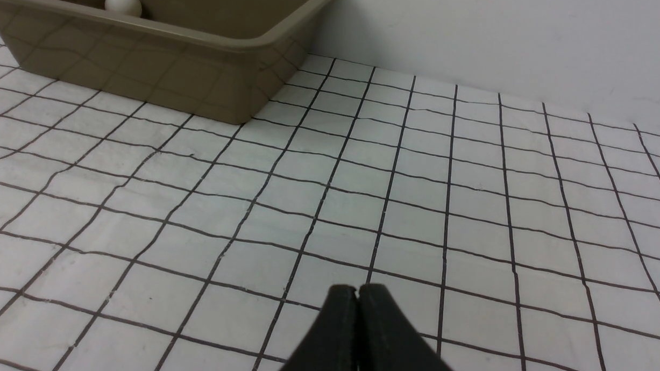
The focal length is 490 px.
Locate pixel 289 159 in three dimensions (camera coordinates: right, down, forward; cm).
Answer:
(-3.5, -2.2, 41.7)

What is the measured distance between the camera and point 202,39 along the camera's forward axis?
1.225 feet

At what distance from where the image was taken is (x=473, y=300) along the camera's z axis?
31.2cm

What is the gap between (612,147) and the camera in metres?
0.48

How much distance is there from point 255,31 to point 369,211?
311 millimetres

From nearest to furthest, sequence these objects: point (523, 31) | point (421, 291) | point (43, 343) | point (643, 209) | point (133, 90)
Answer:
point (43, 343) → point (421, 291) → point (643, 209) → point (133, 90) → point (523, 31)

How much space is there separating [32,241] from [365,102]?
0.32 m

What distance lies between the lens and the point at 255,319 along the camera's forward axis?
0.29 metres

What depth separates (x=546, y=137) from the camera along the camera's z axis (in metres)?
0.49

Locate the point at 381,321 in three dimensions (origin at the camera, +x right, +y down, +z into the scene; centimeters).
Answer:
(1.0, 2.6, 9.4)

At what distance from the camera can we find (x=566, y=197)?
0.41m

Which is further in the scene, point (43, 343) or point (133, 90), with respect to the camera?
point (133, 90)

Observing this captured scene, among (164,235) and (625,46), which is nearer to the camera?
(164,235)

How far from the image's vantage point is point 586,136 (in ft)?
1.62

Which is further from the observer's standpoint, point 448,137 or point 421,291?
point 448,137

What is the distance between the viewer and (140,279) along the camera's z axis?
0.991 ft

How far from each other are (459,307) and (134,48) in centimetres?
32.8

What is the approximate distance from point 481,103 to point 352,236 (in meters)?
0.27

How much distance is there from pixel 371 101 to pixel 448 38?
0.383 ft

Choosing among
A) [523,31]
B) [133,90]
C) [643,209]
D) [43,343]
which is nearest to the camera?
[43,343]

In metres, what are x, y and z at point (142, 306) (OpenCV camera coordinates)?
(-0.109, 0.071, 0.287)

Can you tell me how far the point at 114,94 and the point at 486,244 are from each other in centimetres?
36.5

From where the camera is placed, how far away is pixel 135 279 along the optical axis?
302 mm
